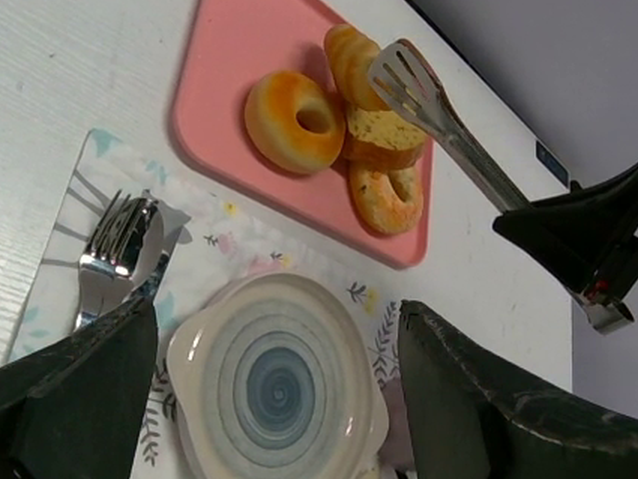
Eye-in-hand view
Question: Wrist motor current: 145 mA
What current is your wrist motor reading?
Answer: 145 mA

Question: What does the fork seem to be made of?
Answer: The fork seems to be made of shiny metal.

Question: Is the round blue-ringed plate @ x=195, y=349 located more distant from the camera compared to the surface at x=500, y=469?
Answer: Yes.

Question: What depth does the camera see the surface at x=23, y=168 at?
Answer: 0.355 m.

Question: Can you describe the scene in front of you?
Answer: A light-coloured table is set with a patterned placemat, a round ringed plate and some cutlery. Behind them is a pink tray with several ring-shaped breads and other bread pieces. A pair of slotted metal tongs, held by a black gripper on the right, reaches over the tray.

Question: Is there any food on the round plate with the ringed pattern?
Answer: No, it's empty.

